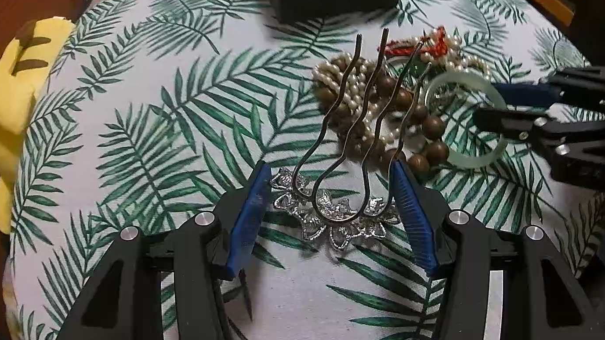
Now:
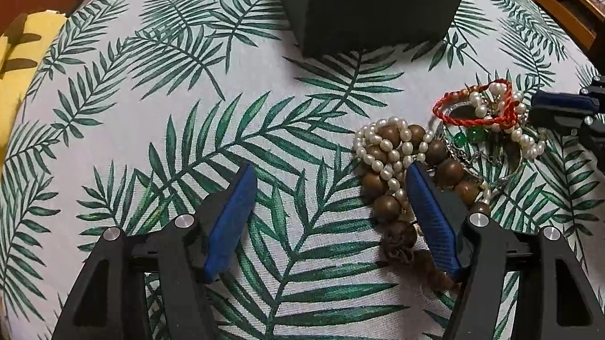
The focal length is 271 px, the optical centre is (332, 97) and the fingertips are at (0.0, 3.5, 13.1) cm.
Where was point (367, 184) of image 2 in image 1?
[322, 96]
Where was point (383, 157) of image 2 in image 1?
[332, 77]
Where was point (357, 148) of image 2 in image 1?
[315, 73]
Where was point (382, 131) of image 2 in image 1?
[334, 61]
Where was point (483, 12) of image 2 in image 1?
out of view
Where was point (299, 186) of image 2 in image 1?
[272, 103]
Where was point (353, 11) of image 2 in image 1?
out of view
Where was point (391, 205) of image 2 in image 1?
[341, 108]
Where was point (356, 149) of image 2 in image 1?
[313, 73]
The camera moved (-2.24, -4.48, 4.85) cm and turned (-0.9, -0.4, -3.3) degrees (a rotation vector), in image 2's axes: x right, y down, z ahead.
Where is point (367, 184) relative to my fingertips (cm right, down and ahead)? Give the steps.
Match in image 1: (322, 96)
Lens distortion: small
With the camera's turn undone = (322, 96) rotated by (0.9, 0.4, 3.3) degrees = (324, 91)
Shift in y = 91 − 184 = -93 px
Pixels from centre = 91 − 97 = -6 px
Depth = (focal length × move down − pixels from centre × move ahead) / shift = (271 × (-4.48) − (-6) × 4.85) / (-93) = (-1214.08 − (-29.1)) / (-93) = -1184.98 / (-93) = 12.7 cm
Right of the camera ≈ 1.7 cm
Down from the camera ≈ 4.3 cm
From the fingertips = (right, down, depth) − fingertips = (1.7, 4.3, 12.7) − (0.0, 3.5, 13.1) = (1.7, 0.8, -0.4) cm
Would closing now pinch that exact spot? yes
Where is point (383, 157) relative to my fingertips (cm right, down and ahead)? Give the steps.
Match in image 1: (332, 77)
Lens distortion: small
With the camera's turn undone = (332, 77) rotated by (0.9, 0.4, 3.3) degrees = (335, 73)
Shift in y = 73 − 157 = -84 px
Pixels from centre = 73 − 97 = -24 px
Depth = (focal length × move down − pixels from centre × move ahead) / shift = (271 × (-4.48) − (-24) × 4.85) / (-84) = (-1214.08 − (-116.4)) / (-84) = -1097.68 / (-84) = 13.1 cm
Right of the camera = (x − centre x) × depth / focal length = (383 − 332) × 13.1 / 271 = 2.5 cm
Down from the camera = (y − centre y) × depth / focal length = (157 − 97) × 13.1 / 271 = 2.9 cm
From the fingertips = (right, down, depth) − fingertips = (2.5, 2.9, 13.1) − (0.0, 3.5, 13.1) = (2.5, -0.6, 0.0) cm
Would closing now pinch that exact spot? maybe
